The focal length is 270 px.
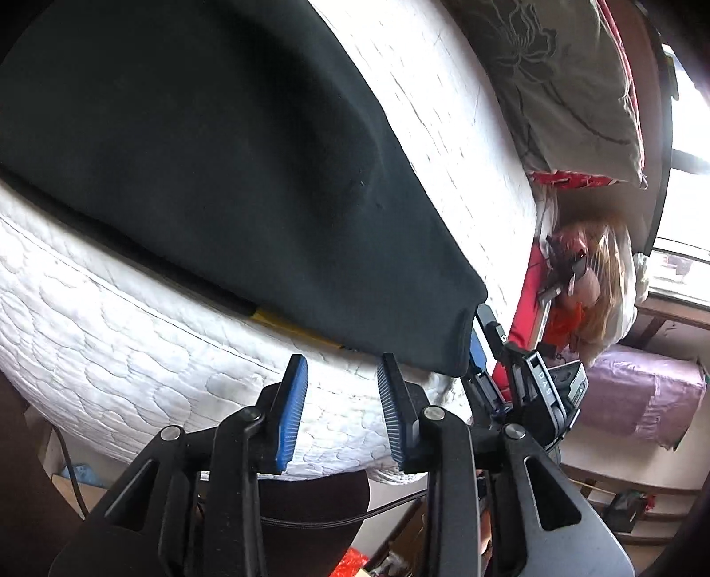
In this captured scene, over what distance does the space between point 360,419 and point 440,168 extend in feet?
0.698

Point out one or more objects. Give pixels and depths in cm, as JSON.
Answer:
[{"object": "yellow strip", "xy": [292, 326], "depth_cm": 14.3}, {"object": "white quilted mattress", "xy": [110, 338], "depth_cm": 8.7}]

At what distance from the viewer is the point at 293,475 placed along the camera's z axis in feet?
0.617

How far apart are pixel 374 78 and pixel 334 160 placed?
0.082 metres

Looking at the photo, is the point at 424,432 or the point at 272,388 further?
the point at 272,388

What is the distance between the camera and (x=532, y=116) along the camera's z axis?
0.294 metres

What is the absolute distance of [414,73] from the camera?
6.22 inches

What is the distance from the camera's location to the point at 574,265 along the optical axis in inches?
22.00

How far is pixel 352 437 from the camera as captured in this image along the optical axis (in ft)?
0.658

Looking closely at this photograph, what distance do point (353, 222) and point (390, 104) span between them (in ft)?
0.308

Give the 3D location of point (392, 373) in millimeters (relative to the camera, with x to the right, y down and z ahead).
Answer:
(19, 33, 104)

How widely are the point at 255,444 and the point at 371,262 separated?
115 mm

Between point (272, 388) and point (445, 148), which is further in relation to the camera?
point (445, 148)

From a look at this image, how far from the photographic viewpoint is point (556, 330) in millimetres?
742

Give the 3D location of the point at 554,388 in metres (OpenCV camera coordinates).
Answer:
(0.165, 0.076, 0.156)

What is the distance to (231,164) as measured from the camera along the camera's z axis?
9.6cm

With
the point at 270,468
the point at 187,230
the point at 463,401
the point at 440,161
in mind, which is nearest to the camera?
the point at 270,468

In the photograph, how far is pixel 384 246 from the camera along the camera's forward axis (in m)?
0.160
